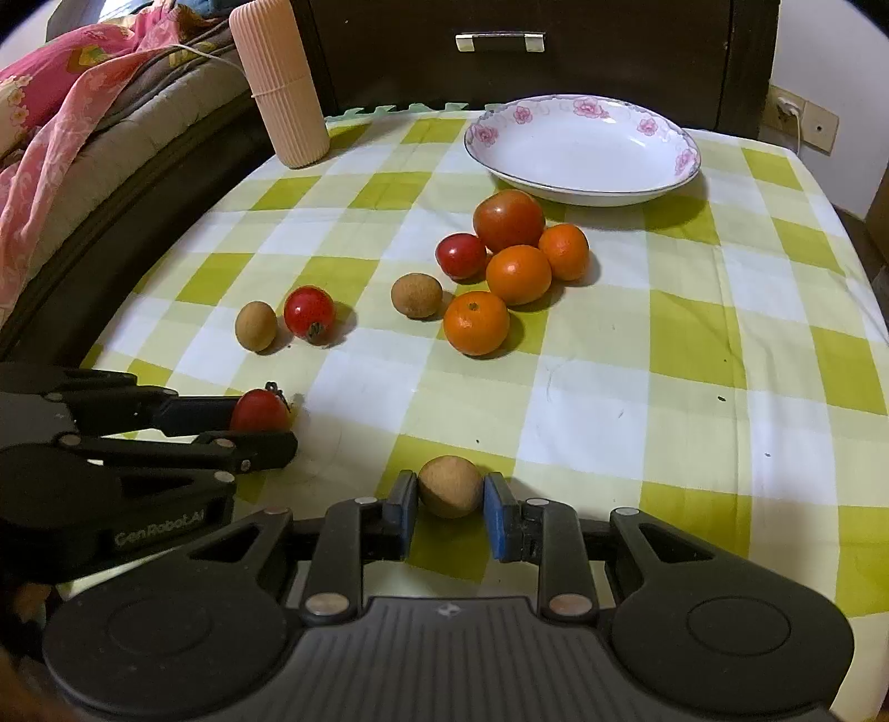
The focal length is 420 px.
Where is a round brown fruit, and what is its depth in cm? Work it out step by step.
Location: (449, 486)
Edges: (450, 455), (450, 519)
Apparent size = 519 - 455 = 64 px
Actual size ≈ 2.3 cm
Distance = focal length * actual size / apparent size = 420 * 2.3 / 64 = 15.1 cm
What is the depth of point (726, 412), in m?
0.170
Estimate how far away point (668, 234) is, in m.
0.238
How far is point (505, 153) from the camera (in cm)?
30.1
